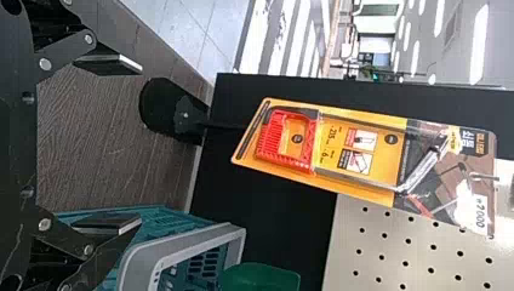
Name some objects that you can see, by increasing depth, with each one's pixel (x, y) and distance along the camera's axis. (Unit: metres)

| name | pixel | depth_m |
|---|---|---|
| orange packaged hacksaw | [383, 159] | 0.296 |
| white pegboard | [372, 246] | 0.360 |
| teal plastic basket | [199, 273] | 0.368 |

